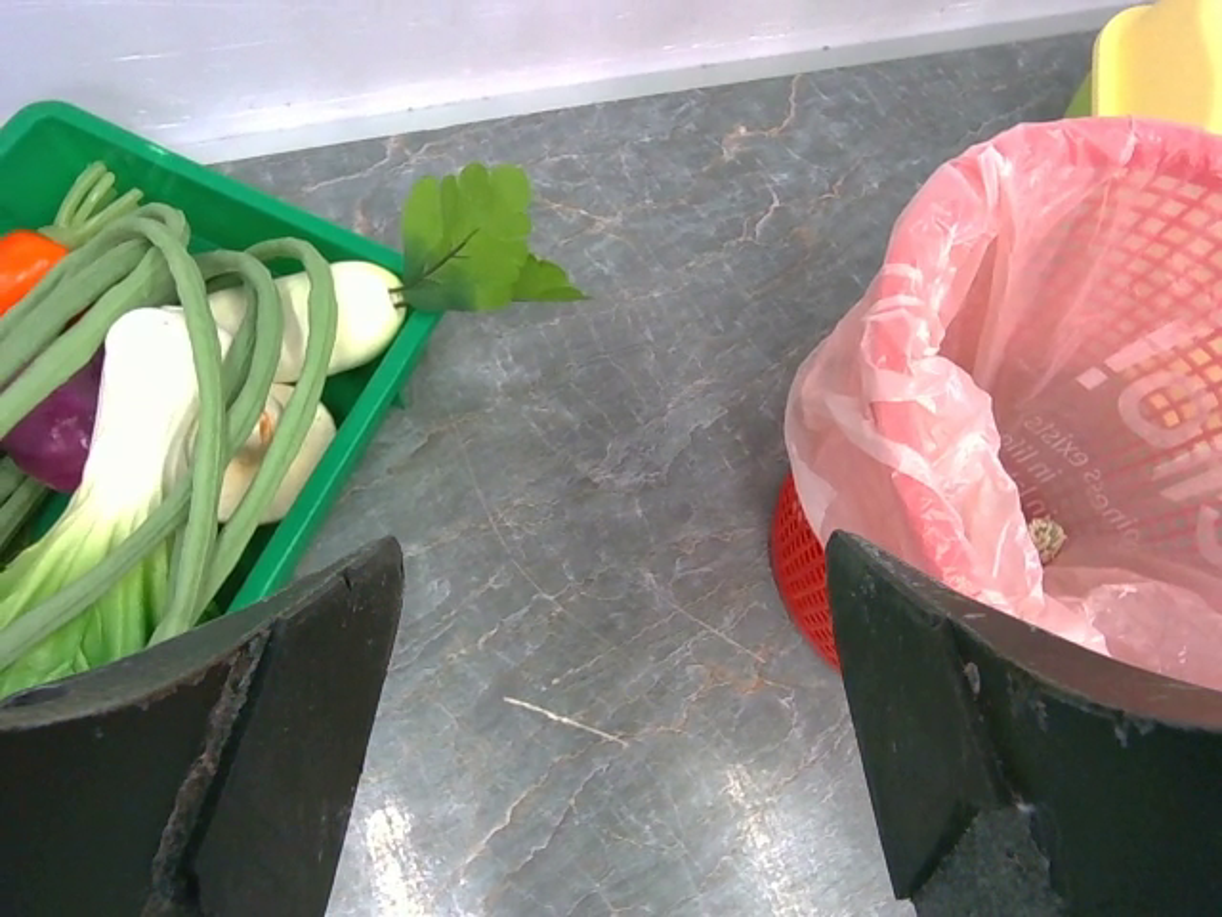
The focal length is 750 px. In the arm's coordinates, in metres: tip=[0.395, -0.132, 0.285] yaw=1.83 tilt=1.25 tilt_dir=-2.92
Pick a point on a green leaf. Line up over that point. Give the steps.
Green leaf: at (464, 220)
Spot straight below the gripper: (552, 685)
Gap right in the picture ≈ -0.052 m
Gap up in the picture ≈ 0.198 m
Picture right, in the arm's axes = (cos(yaw), sin(yaw)) = (cos(1.83), sin(1.83)) = (-0.256, 0.967)
Picture up, in the arm's axes = (-sin(yaw), cos(yaw)) = (-0.967, -0.256)
Move = gap right × picture right + gap up × picture up = -0.052 × (-0.256, 0.967) + 0.198 × (-0.967, -0.256) = (-0.178, -0.101) m
New position = tip + move = (0.395, -0.132) + (-0.178, -0.101) = (0.217, -0.233) m
Distance to move = √((-0.178)² + (-0.101)²) = 0.205 m
Lined up already (within 0.02 m)? 0.205 ≥ 0.02, so no
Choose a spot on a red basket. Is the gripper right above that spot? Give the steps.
Red basket: at (799, 572)
Spot straight below the gripper: (552, 685)
Gap right in the picture ≈ 0.122 m
Gap up in the picture ≈ 0.051 m
Picture right, in the arm's axes = (cos(yaw), sin(yaw)) = (cos(1.83), sin(1.83)) = (-0.256, 0.967)
Picture up, in the arm's axes = (-sin(yaw), cos(yaw)) = (-0.967, -0.256)
Move = gap right × picture right + gap up × picture up = 0.122 × (-0.256, 0.967) + 0.051 × (-0.967, -0.256) = (-0.081, 0.105) m
New position = tip + move = (0.395, -0.132) + (-0.081, 0.105) = (0.314, -0.027) m
Distance to move = √((-0.081)² + 0.105²) = 0.133 m
Lined up (within 0.02 m)? 0.133 ≥ 0.02, so no
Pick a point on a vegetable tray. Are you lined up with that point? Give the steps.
Vegetable tray: at (52, 138)
Spot straight below the gripper: (552, 685)
Gap right in the picture ≈ -0.280 m
Gap up in the picture ≈ 0.274 m
Picture right, in the arm's axes = (cos(yaw), sin(yaw)) = (cos(1.83), sin(1.83)) = (-0.256, 0.967)
Picture up, in the arm's axes = (-sin(yaw), cos(yaw)) = (-0.967, -0.256)
Move = gap right × picture right + gap up × picture up = -0.280 × (-0.256, 0.967) + 0.274 × (-0.967, -0.256) = (-0.193, -0.341) m
New position = tip + move = (0.395, -0.132) + (-0.193, -0.341) = (0.202, -0.473) m
Distance to move = √((-0.193)² + (-0.341)²) = 0.392 m
Lined up (within 0.02 m)? 0.392 ≥ 0.02, so no
